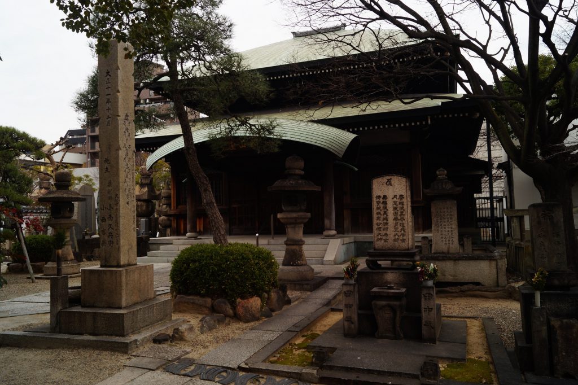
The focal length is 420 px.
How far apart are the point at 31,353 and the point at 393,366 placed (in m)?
4.59

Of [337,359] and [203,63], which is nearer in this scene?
[337,359]

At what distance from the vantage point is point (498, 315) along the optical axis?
7.48m

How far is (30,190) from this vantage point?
547 inches

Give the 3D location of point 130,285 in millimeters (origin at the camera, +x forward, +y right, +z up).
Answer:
(5918, -2243, -1324)

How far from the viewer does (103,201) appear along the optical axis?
614 centimetres

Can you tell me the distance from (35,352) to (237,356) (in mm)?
2721

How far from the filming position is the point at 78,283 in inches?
434

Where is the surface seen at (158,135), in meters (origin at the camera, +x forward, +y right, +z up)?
(18.67, -5.82, 2.56)

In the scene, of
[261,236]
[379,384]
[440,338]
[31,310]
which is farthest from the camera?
[261,236]

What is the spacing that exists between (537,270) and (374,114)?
33.9 ft

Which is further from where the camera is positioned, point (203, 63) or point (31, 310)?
point (203, 63)

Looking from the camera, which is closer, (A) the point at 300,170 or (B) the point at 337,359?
(B) the point at 337,359

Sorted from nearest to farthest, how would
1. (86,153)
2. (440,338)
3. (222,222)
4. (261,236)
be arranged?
(440,338)
(222,222)
(261,236)
(86,153)

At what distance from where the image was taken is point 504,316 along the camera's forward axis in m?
7.32

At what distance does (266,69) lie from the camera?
56.7 ft

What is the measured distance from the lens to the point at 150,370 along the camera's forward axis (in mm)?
4742

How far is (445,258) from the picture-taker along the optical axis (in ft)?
31.4

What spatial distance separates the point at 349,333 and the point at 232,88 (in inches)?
263

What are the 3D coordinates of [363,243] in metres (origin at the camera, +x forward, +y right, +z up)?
(15.43, 2.76, -1.87)

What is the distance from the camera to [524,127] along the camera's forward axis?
995 centimetres

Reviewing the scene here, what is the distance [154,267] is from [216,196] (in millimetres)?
5531

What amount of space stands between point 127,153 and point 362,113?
1065 cm
